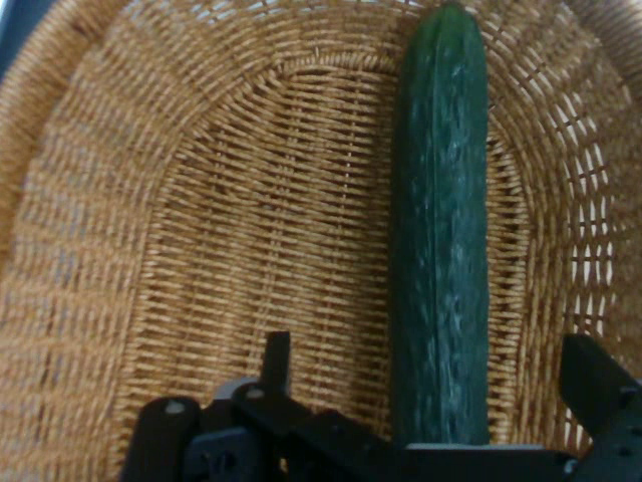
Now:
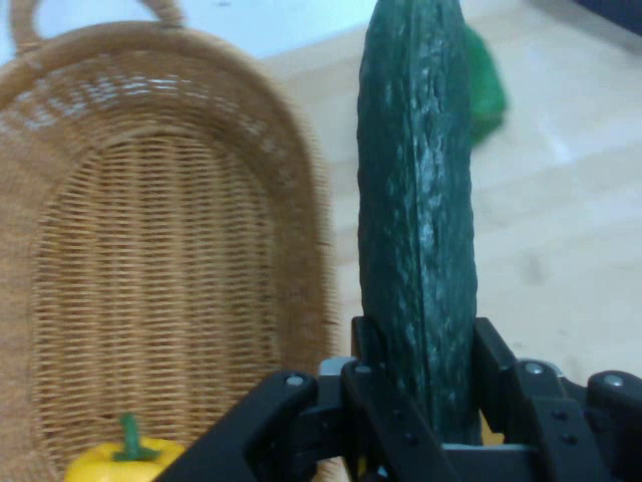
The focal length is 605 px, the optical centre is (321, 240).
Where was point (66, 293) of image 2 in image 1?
[195, 271]
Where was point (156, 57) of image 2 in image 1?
out of view
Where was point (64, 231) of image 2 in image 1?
[212, 179]
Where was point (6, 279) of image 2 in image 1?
[115, 230]
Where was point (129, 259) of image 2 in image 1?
[298, 244]
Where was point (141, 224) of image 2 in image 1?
[327, 196]
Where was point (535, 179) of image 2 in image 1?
out of view
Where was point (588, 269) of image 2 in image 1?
out of view
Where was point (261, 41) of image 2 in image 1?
out of view
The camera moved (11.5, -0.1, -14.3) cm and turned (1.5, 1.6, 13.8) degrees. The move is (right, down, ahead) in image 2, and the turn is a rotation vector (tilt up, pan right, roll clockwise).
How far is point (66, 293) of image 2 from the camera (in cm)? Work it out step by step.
Same point in image 1: (195, 271)
Lens distortion: small
Without the rotation = (195, 271) rotated by (-1.5, -1.6, -13.8) degrees = (190, 318)
Shift in x = 190 − 66 = 124 px
Pixels from centre = 190 − 321 = -131 px
Depth = (focal length × move right − pixels from centre × move ahead) / shift = (605 × 11.5 − (-131) × (-14.3)) / 124 = (6957.5 − 1873.3) / 124 = 5084.2 / 124 = 41.0 cm
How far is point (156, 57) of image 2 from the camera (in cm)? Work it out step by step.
Same point in image 1: out of view, so can't triangulate
Estimated depth ≈ 39.2 cm
